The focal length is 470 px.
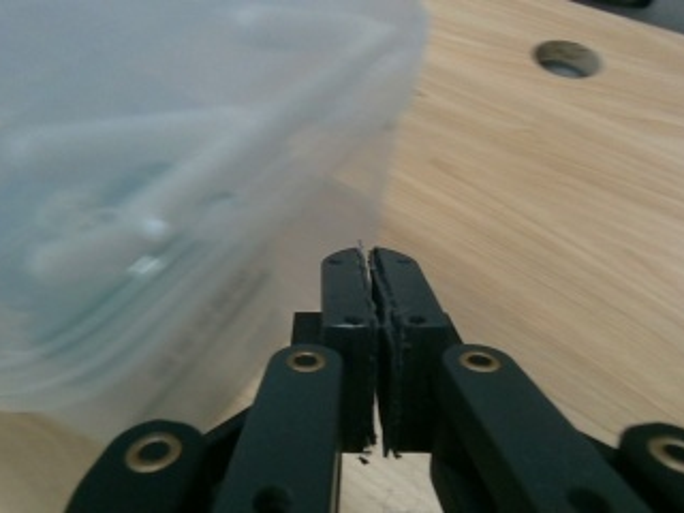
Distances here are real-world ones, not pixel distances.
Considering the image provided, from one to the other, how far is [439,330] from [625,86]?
13.44 inches

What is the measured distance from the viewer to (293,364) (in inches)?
2.81

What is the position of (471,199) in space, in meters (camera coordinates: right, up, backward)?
(0.074, 0.032, -0.268)

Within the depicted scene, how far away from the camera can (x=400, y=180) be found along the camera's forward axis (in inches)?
10.87

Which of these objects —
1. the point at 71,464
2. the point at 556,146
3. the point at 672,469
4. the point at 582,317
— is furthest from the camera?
the point at 556,146

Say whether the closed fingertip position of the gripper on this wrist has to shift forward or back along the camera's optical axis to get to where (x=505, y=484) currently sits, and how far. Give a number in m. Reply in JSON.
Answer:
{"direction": "back", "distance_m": 0.062}

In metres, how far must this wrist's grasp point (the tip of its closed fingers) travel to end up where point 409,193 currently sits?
0.17

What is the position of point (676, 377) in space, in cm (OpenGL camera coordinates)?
(14.7, -5.3, -20.8)

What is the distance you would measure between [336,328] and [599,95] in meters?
0.33

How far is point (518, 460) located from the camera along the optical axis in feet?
0.17

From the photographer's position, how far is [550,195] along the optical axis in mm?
271

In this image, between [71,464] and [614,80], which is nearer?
[71,464]

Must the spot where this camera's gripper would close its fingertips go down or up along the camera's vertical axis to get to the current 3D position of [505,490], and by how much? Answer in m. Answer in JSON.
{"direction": "down", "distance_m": 0.019}

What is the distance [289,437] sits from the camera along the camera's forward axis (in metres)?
0.06

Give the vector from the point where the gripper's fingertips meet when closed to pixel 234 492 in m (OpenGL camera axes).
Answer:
(-0.016, -0.018, 0.066)

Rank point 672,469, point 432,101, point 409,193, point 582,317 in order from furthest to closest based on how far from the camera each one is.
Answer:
point 432,101, point 409,193, point 582,317, point 672,469

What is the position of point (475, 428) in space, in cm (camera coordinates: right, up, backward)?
(1.7, -2.1, -5.8)

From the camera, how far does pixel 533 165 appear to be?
0.934ft

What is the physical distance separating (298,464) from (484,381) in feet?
0.10

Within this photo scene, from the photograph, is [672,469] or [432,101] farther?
[432,101]

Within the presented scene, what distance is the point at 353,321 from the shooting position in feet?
0.27

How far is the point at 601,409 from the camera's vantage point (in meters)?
0.20

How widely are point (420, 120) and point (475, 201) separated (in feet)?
0.25

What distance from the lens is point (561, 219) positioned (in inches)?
10.26

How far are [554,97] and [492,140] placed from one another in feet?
0.22

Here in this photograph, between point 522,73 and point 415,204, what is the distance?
0.15 metres

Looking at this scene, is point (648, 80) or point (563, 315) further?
point (648, 80)
